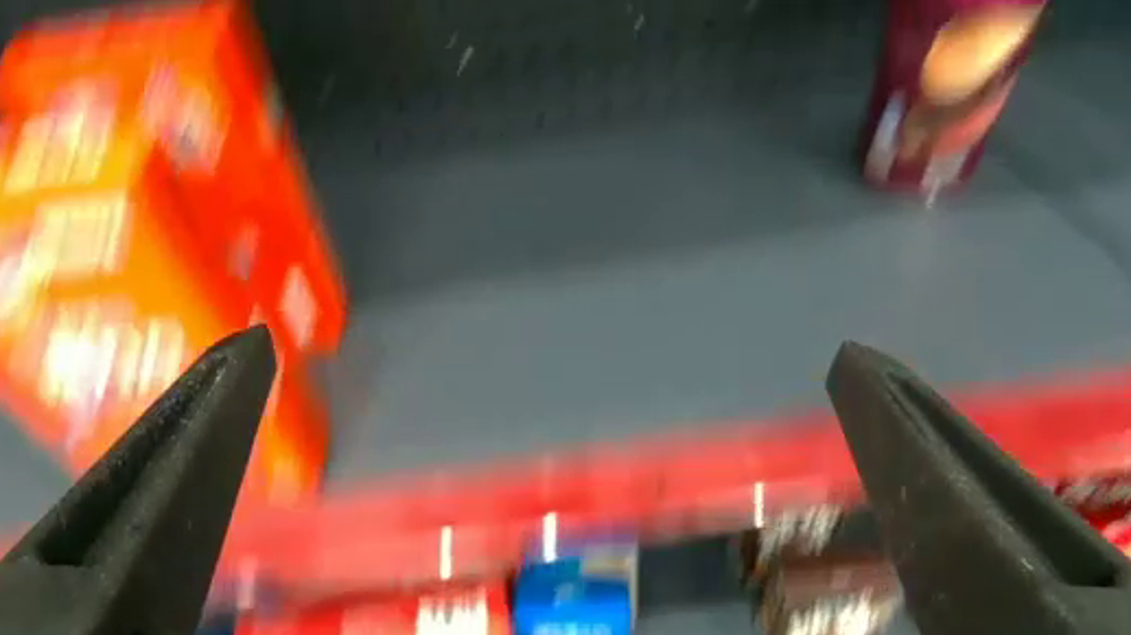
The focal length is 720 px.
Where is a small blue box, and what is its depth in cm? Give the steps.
Pixel: (574, 594)
Edges: (515, 619), (633, 619)
Span in pixels = 633 - 515 = 118 px
True span ≈ 9.7 cm
Distance = focal length * true span / span in pixels = 720 * 9.7 / 118 = 59.2 cm
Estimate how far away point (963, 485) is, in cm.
9.0
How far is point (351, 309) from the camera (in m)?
0.430
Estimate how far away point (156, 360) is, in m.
0.304
